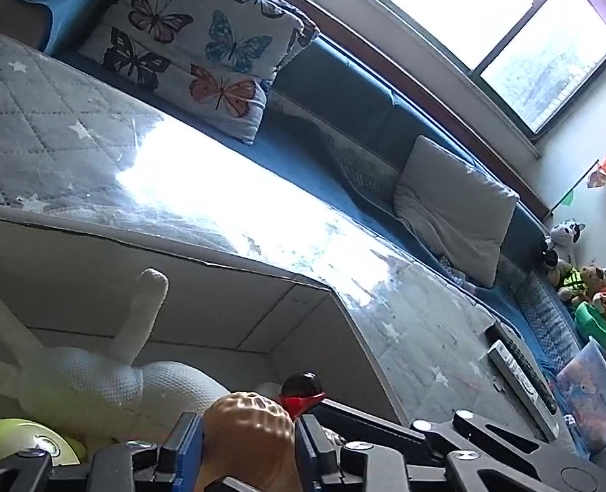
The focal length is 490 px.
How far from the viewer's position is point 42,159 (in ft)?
1.05

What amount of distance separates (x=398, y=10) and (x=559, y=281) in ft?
5.38

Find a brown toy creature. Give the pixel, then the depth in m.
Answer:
(250,424), 0.163 m

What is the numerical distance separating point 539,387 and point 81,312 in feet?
2.06

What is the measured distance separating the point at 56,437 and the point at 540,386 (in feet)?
2.18

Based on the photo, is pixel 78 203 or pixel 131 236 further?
pixel 78 203

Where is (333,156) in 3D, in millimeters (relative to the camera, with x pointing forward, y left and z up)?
(1860, -120, 347)

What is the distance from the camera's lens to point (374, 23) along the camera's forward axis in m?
2.33

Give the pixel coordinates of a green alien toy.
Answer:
(17, 441)

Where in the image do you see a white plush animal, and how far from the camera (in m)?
(63,365), 0.173 m

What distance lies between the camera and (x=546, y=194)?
8.909 ft

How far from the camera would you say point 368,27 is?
92.06 inches

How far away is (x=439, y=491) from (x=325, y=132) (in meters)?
1.84

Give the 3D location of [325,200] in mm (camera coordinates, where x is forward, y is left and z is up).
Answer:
(1547, -71, 146)

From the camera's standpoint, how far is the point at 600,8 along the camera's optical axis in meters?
2.41

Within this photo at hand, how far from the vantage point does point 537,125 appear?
2919 millimetres

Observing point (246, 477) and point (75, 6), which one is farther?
point (75, 6)

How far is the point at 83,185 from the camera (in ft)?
1.08

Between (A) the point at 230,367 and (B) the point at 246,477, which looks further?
(A) the point at 230,367

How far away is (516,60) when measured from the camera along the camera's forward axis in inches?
105.49

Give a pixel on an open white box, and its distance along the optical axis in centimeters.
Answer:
(63,253), 19.4 centimeters
